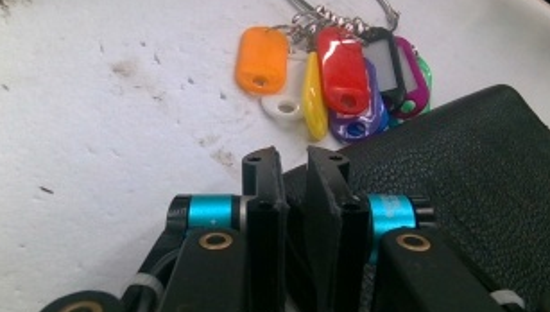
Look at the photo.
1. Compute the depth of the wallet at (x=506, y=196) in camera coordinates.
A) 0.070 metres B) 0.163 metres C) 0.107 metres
B) 0.163 metres
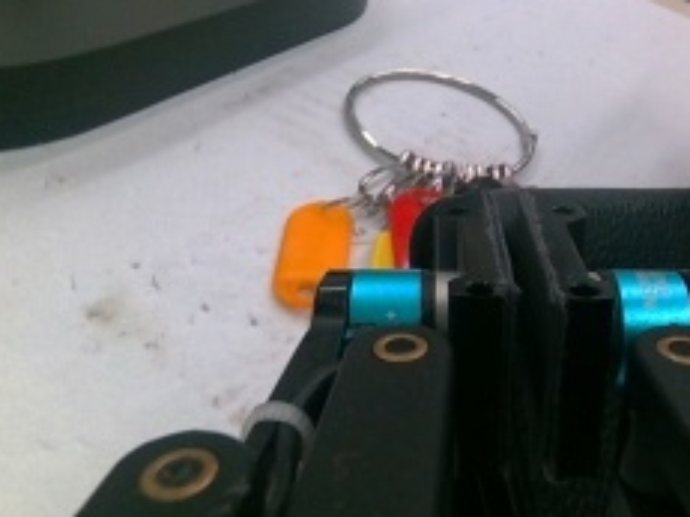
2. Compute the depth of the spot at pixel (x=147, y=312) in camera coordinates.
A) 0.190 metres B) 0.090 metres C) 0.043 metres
A) 0.190 metres
